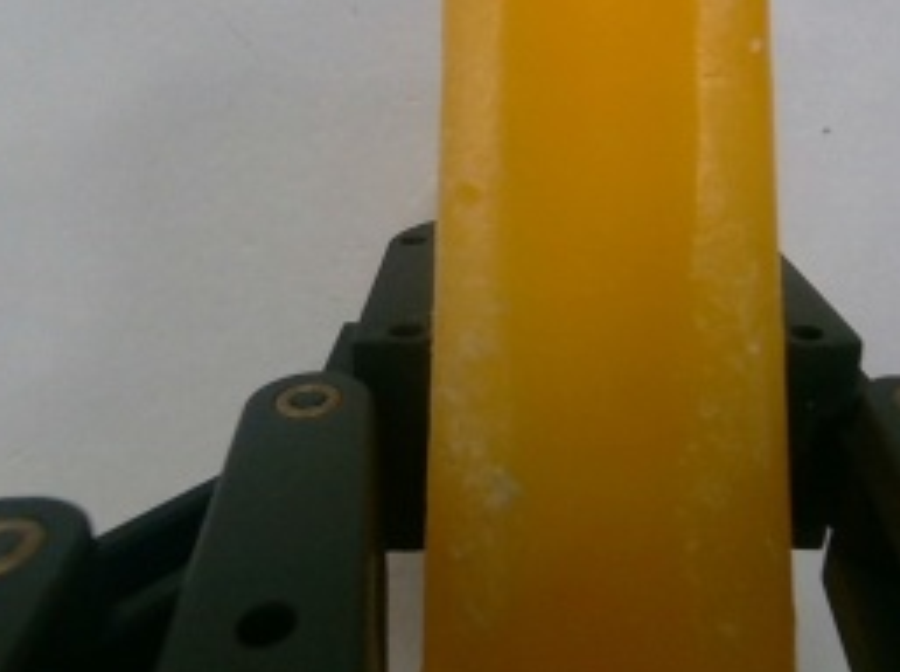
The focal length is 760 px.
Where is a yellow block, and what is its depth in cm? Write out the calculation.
Location: (611, 600)
Edges: (439, 300), (779, 300)
Size in pixels = 779 − 439 = 340 px
Physical size ≈ 3.3 cm
Depth = focal length × physical size / size in pixels = 760 × 3.3 / 340 = 7.4 cm
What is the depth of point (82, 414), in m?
0.123
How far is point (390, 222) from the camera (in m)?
0.132
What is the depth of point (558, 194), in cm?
7.4
